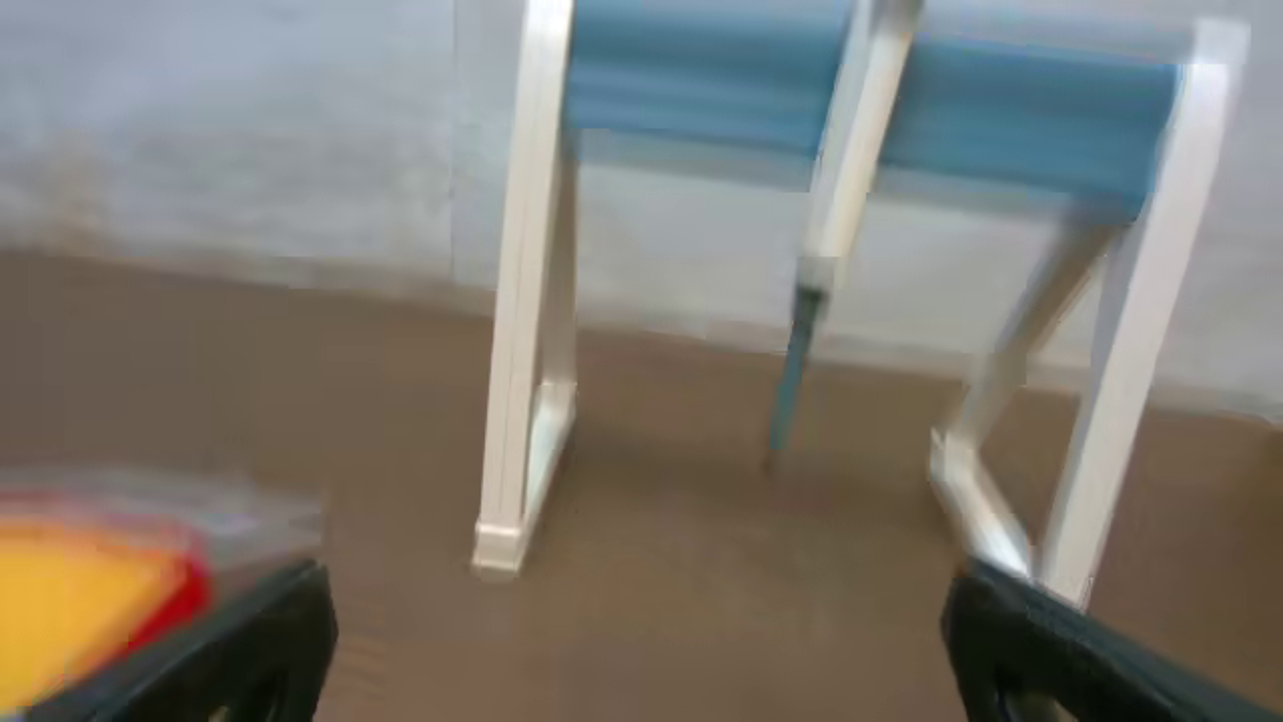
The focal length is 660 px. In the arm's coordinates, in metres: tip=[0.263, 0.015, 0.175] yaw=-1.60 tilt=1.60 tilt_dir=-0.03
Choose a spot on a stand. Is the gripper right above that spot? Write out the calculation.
Stand: at (532, 301)
Going straight down, the gripper lands: below the image
Error right in the image ≈ -0.048 m
Error up in the image ≈ 0.211 m
Image right, in the arm's axes = (cos(yaw), sin(yaw)) = (cos(-1.60), sin(-1.60)) = (-0.029, -1.000)
Image up, in the arm's axes = (-sin(yaw), cos(yaw)) = (1.000, -0.029)
Move = error right × image right + error up × image up = -0.048 × (-0.029, -1.000) + 0.211 × (1.000, -0.029) = (0.212, 0.042) m
Target = tip + move = (0.263, 0.015) + (0.212, 0.042) = (0.475, 0.057) m
Length of the move = √(0.212² + 0.042²) = 0.216 m
Lined up (within 0.02 m)? 0.216 ≥ 0.02, so no
